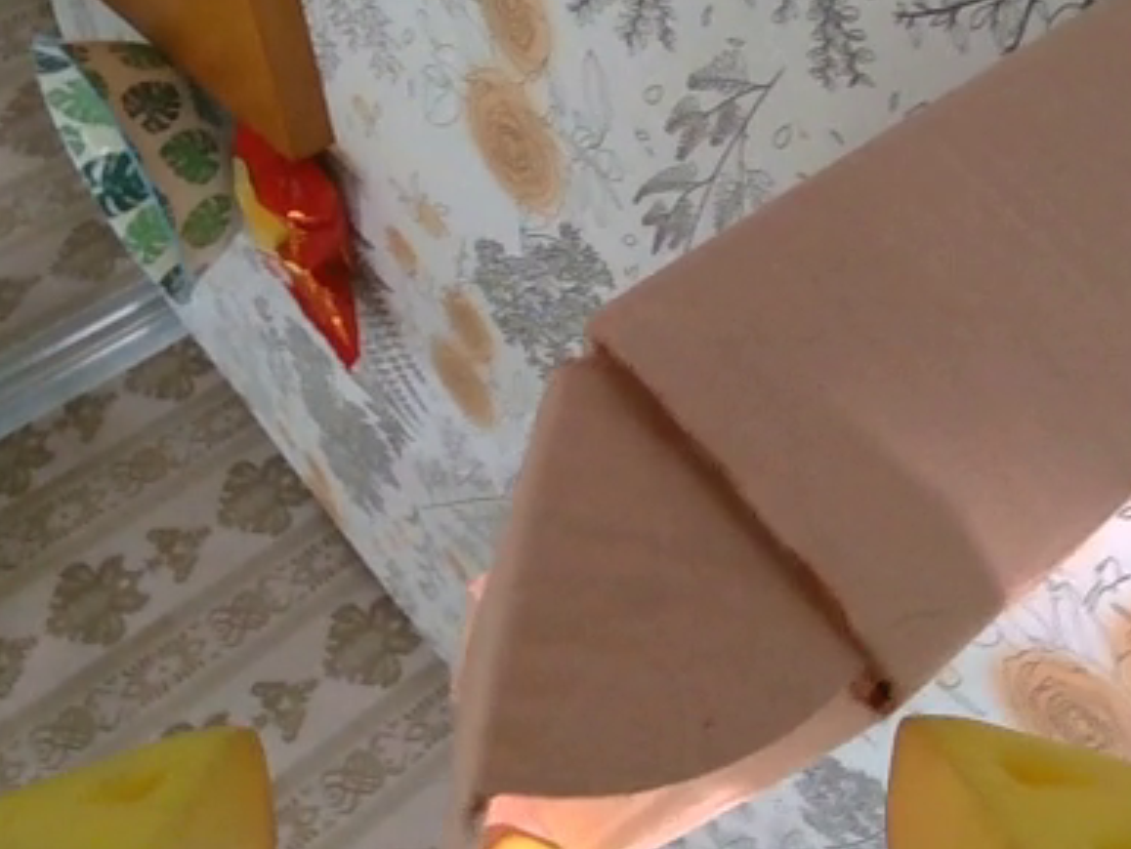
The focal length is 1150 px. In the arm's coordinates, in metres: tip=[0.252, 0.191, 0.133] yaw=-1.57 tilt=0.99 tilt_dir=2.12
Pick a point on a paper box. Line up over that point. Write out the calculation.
Paper box: pixel (707, 581)
Spot straight below the gripper: (631, 741)
Gap right in the picture ≈ -0.005 m (measured parallel to the ground, though from here the point appears right of the landing spot)
Gap up in the picture ≈ 0.005 m
Picture right, in the arm's axes = (cos(yaw), sin(yaw)) = (cos(-1.57), sin(-1.57)) = (0.001, -1.000)
Picture up, in the arm's axes = (-sin(yaw), cos(yaw)) = (1.000, 0.001)
Move = gap right × picture right + gap up × picture up = -0.005 × (0.001, -1.000) + 0.005 × (1.000, 0.001) = (0.005, 0.005) m
Goal = tip + move = (0.252, 0.191) + (0.005, 0.005) = (0.257, 0.196) m
Length of the move = √(0.005² + 0.005²) = 0.007 m
Lined up before moving (within 0.02 m)? 0.007 < 0.02, so yes
